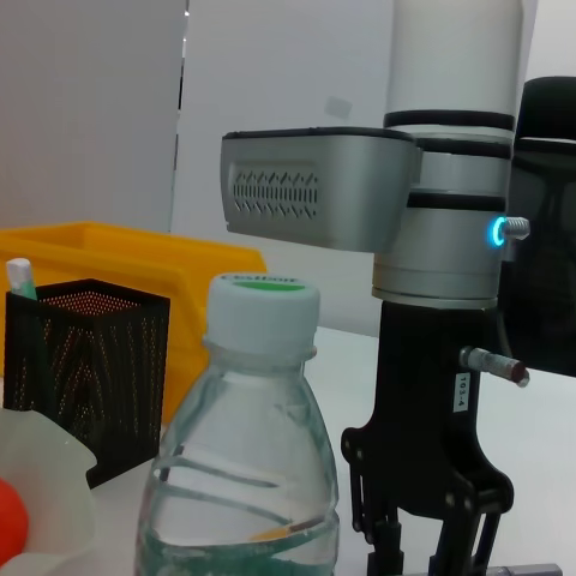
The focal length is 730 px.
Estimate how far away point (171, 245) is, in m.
0.656
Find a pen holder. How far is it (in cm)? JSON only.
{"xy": [87, 345], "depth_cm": 41.6}
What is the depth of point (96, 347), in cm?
41.7
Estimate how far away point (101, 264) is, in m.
0.535
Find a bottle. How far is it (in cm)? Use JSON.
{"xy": [241, 497], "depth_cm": 19.2}
